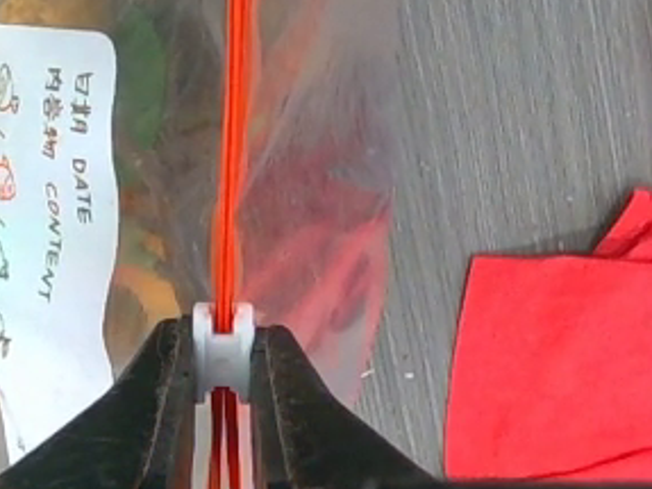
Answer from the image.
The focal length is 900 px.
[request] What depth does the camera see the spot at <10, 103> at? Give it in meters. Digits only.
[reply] 0.170
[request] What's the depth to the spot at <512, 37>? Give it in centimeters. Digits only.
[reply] 39.6
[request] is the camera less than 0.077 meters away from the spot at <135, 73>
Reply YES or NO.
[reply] NO.
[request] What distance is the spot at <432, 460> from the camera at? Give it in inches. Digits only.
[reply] 16.5
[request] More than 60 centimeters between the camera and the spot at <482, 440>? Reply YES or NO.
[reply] NO.
